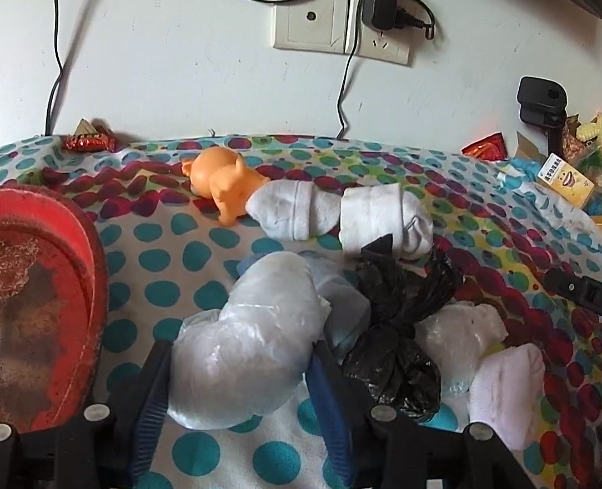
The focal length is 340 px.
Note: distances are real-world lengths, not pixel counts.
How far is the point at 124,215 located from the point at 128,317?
0.11m

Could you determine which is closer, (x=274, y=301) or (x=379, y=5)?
(x=274, y=301)

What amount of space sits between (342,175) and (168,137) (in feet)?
0.74

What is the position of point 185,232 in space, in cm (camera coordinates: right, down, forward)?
(-9.1, -1.0, 25.8)

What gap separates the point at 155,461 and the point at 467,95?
54.3 cm

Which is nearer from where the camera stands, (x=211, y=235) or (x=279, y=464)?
(x=279, y=464)

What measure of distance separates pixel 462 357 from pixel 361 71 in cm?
35.3

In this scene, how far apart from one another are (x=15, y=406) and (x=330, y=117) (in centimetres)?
44.6

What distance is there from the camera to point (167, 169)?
0.34 metres

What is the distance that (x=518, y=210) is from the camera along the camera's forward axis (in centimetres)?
38.3

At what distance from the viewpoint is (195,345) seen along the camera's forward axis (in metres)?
0.10

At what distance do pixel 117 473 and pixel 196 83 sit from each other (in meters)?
0.40

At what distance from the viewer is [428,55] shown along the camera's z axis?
38.2 cm

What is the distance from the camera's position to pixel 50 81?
30.7 centimetres

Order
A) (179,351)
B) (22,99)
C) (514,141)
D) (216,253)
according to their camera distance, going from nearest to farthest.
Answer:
1. (179,351)
2. (216,253)
3. (22,99)
4. (514,141)

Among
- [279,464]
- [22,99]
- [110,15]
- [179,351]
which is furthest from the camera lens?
[22,99]

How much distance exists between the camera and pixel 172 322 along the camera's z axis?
202mm

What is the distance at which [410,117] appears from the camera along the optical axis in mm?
441

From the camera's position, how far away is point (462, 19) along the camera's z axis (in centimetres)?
34.8

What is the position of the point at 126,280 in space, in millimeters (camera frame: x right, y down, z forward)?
(-124, 26, 220)

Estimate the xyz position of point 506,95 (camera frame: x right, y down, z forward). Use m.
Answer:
(0.333, -0.230, 0.429)

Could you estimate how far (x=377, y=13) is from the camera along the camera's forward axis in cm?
29.2

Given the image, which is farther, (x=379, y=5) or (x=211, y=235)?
(x=379, y=5)
